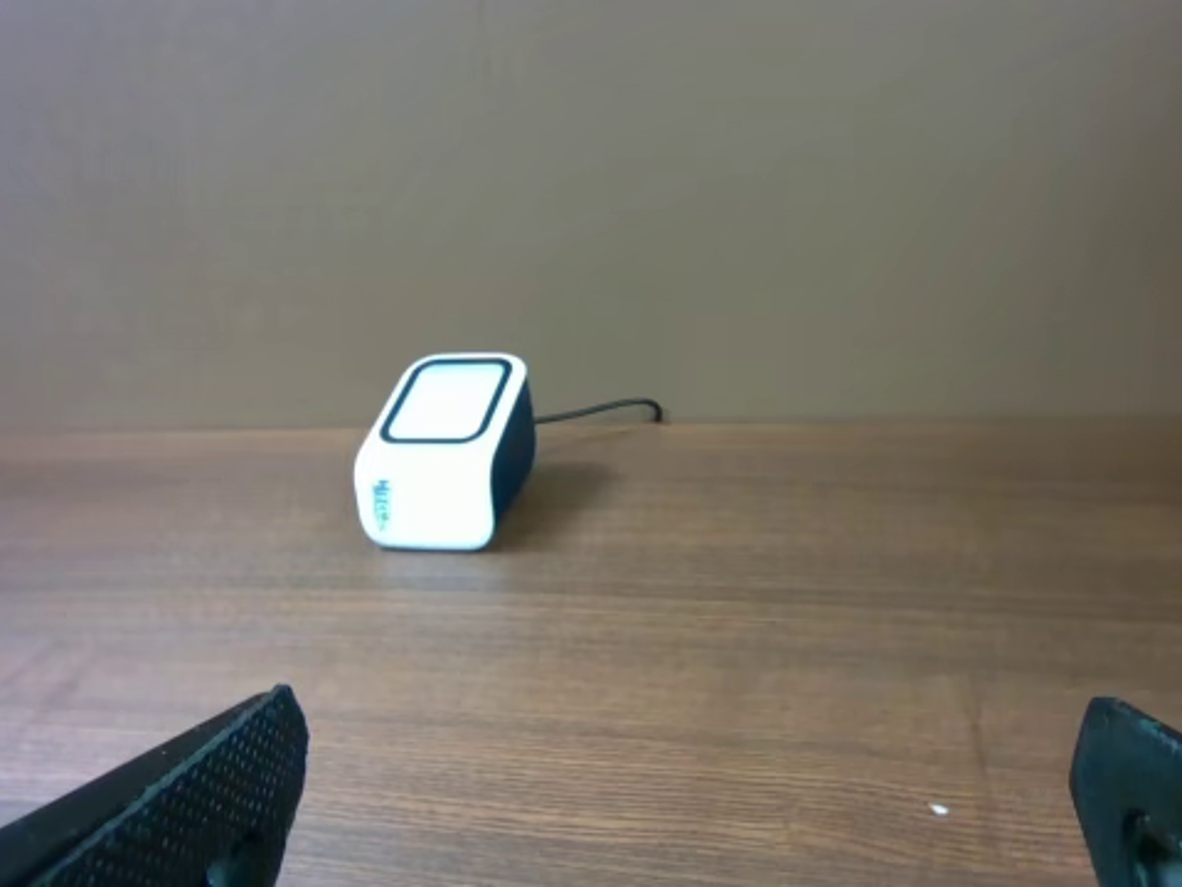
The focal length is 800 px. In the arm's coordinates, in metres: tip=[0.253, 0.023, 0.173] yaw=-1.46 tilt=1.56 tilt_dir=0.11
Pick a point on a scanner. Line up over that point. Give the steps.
Scanner: at (442, 454)
Spot straight below the gripper: below the image
Gap right in the image ≈ -0.158 m
Gap up in the image ≈ 0.355 m
Image right, in the arm's axes = (cos(yaw), sin(yaw)) = (cos(-1.46), sin(-1.46)) = (0.111, -0.994)
Image up, in the arm's axes = (-sin(yaw), cos(yaw)) = (0.994, 0.111)
Move = gap right × image right + gap up × image up = -0.158 × (0.111, -0.994) + 0.355 × (0.994, 0.111) = (0.335, 0.196) m
New position = tip + move = (0.253, 0.023) + (0.335, 0.196) = (0.588, 0.219) m
Distance to move = √(0.335² + 0.196²) = 0.388 m
Lined up already (within 0.02 m)? 0.388 ≥ 0.02, so no
